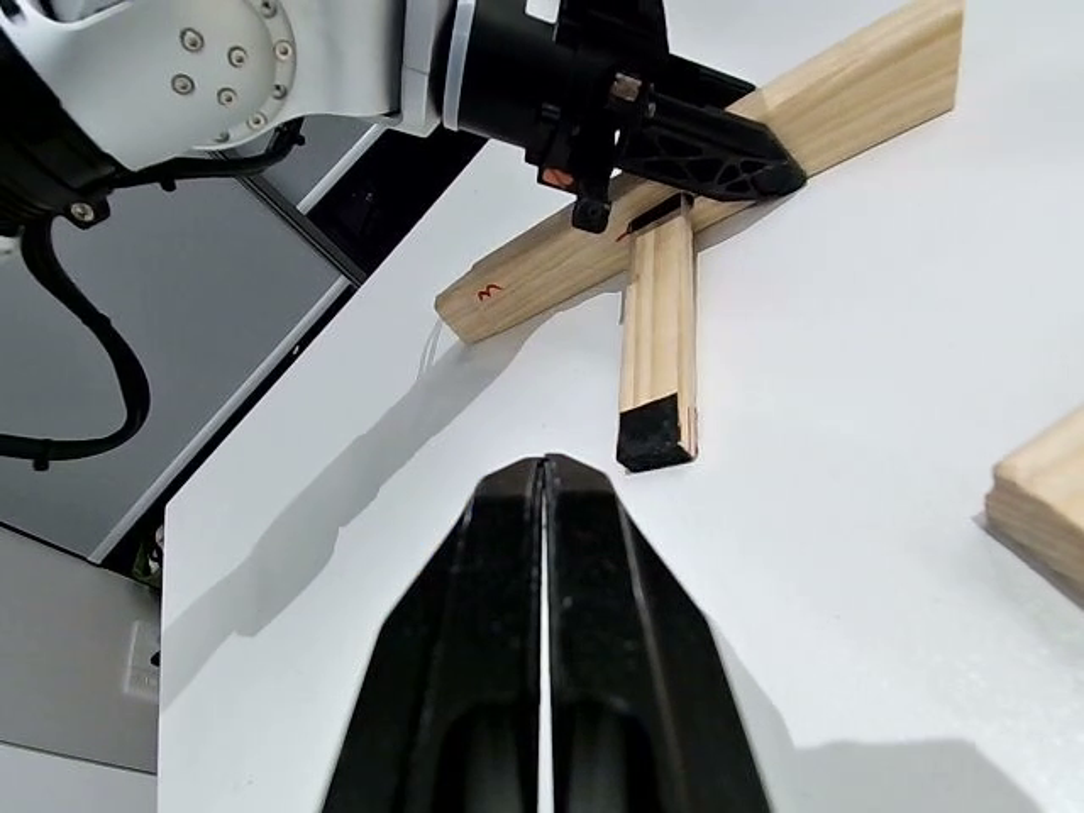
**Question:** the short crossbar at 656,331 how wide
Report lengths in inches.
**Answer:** about 1.2 inches

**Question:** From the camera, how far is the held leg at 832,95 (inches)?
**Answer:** about 7.6 inches

